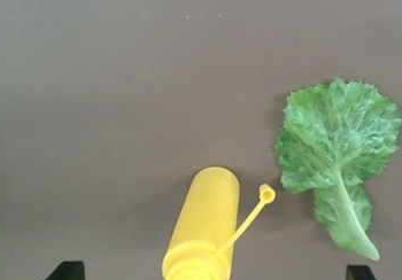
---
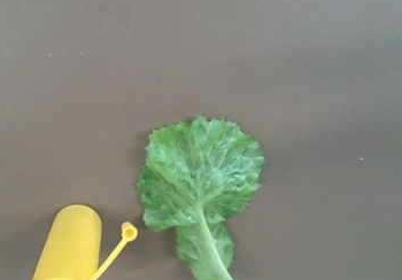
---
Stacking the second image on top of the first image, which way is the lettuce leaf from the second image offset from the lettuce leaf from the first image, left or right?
left
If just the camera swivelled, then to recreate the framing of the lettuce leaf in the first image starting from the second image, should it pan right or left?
left
